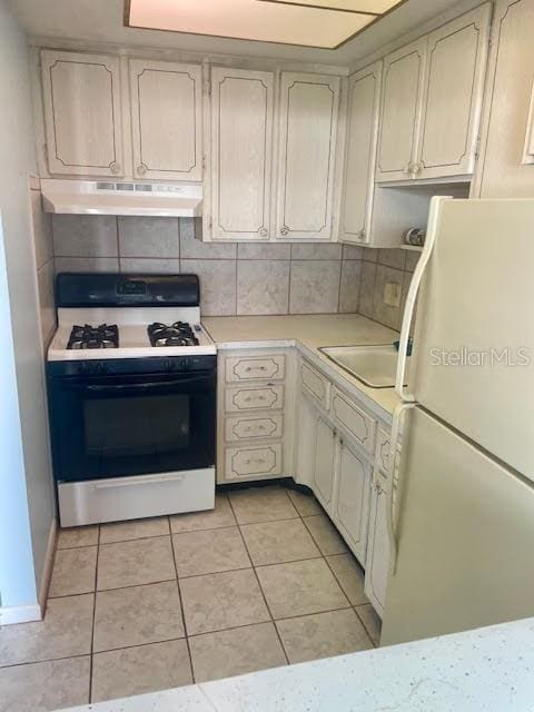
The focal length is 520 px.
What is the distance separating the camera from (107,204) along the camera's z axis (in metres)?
2.40

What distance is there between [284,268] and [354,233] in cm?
58

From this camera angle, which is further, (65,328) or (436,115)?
(65,328)

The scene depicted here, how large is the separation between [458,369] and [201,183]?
181 centimetres

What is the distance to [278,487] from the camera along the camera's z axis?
2963 mm

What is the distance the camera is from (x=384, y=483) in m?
1.86

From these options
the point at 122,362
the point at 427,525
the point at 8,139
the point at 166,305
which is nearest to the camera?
the point at 427,525

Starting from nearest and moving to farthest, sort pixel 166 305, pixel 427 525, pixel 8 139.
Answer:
pixel 427 525, pixel 8 139, pixel 166 305

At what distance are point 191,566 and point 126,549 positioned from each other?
335mm

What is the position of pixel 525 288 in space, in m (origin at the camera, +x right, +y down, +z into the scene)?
(0.50, -0.13, 1.02)

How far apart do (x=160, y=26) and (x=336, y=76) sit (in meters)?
0.97

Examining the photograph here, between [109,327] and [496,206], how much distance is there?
2047mm

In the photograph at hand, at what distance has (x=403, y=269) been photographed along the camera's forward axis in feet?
9.06

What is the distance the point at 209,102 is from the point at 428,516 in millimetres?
2118

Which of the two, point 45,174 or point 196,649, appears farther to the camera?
point 45,174

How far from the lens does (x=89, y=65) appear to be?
2355 millimetres

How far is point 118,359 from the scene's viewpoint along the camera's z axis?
2326 millimetres

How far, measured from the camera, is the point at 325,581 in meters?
2.24

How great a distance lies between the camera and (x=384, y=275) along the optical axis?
117 inches

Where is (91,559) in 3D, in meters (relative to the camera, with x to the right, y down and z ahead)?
(-0.78, 0.90, 2.33)

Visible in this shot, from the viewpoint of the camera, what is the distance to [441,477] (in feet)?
4.34

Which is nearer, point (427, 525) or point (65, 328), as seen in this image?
point (427, 525)

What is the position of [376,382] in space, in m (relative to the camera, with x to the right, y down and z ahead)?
(0.52, 0.12, 2.48)
